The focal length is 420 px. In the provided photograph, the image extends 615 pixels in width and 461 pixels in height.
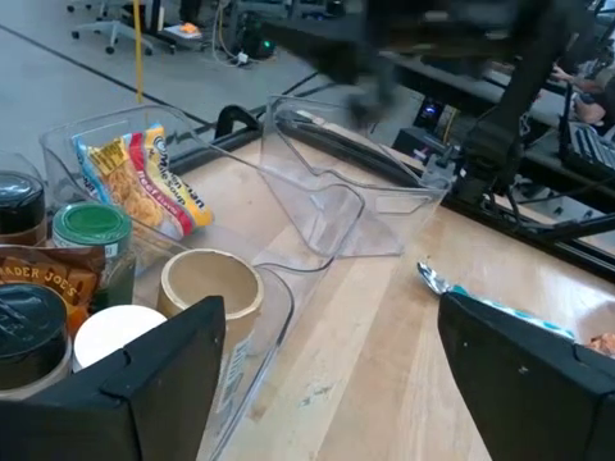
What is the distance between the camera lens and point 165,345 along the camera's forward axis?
0.245ft

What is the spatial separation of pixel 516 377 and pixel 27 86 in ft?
10.445

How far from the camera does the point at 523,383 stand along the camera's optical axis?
0.245ft

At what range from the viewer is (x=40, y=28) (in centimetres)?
344.3

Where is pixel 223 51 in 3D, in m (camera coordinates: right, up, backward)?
(-0.899, 1.907, -4.400)

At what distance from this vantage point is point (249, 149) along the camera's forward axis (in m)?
0.671

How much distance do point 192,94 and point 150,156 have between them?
10.157ft

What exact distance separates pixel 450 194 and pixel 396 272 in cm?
28.6

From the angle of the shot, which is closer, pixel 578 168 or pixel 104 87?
pixel 578 168

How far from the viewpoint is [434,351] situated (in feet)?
1.356

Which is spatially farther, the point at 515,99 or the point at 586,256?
the point at 586,256

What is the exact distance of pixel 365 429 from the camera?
316 millimetres

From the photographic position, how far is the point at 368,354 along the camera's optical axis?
382mm

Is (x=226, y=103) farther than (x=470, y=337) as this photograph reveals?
Yes

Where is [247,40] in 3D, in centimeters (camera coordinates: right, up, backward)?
(-63.9, 203.1, -441.1)

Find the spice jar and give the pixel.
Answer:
[7,237]

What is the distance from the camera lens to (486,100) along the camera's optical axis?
98.3 cm

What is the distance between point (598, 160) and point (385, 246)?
0.683 metres
